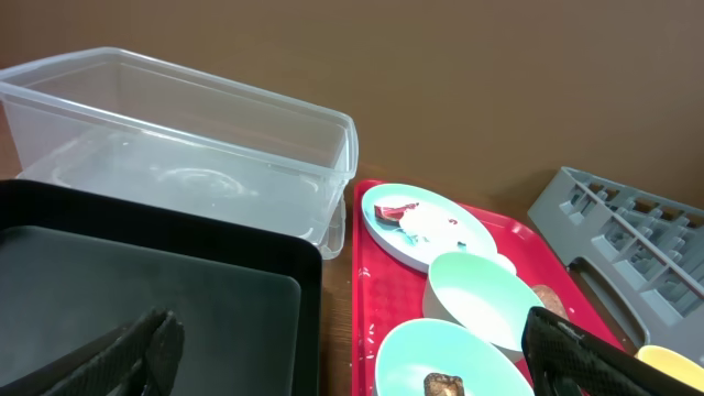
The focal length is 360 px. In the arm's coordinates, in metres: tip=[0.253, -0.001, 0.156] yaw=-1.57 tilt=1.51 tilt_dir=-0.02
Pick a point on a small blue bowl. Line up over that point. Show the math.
Small blue bowl: at (449, 354)
Going straight down, the gripper lands: below the picture
Error right in the picture ≈ 0.125 m
Error up in the picture ≈ 0.116 m
Picture right, in the arm's axes = (cos(yaw), sin(yaw)) = (cos(-1.57), sin(-1.57)) = (0.001, -1.000)
Picture up, in the arm's axes = (-sin(yaw), cos(yaw)) = (1.000, 0.001)
Move = error right · picture right + error up · picture up = 0.125 · (0.001, -1.000) + 0.116 · (1.000, 0.001) = (0.116, -0.125) m
New position = tip + move = (0.253, -0.001) + (0.116, -0.125) = (0.369, -0.126) m
Length of the move = √(0.116² + (-0.125)²) = 0.171 m
Already lined up (within 0.02 m)? 0.171 ≥ 0.02, so no
